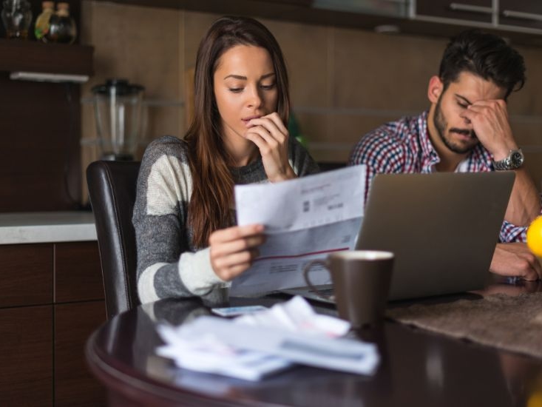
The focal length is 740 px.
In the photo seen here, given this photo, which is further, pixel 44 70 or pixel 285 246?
pixel 44 70

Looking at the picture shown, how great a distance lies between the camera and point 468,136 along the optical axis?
7.15 ft

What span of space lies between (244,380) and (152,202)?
0.78m

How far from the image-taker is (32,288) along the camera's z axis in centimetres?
215

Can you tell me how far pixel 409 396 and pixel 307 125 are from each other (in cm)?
257

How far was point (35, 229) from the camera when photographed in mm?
2118

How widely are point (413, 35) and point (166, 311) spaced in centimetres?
269

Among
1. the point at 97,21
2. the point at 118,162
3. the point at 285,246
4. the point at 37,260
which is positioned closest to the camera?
the point at 285,246

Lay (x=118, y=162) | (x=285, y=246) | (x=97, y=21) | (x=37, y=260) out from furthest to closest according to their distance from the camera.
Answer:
(x=97, y=21), (x=37, y=260), (x=118, y=162), (x=285, y=246)

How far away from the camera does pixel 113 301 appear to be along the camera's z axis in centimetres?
151

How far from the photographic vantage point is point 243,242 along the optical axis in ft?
3.23

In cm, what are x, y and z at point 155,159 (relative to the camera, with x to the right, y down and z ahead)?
(-24, -9, 153)

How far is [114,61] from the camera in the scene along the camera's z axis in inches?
110

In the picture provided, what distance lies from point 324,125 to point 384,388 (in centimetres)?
261

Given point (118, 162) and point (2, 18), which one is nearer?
point (118, 162)

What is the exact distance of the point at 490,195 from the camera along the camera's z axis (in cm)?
120

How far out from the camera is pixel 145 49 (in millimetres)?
2846

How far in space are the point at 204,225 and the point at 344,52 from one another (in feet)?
6.51

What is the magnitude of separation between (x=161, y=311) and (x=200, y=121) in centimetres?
65

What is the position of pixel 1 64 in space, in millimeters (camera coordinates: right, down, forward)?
(-880, -456, 2433)

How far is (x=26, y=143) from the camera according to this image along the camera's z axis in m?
2.65

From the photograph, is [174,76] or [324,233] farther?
[174,76]

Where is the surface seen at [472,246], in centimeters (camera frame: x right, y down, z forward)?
(33, 7, 123)
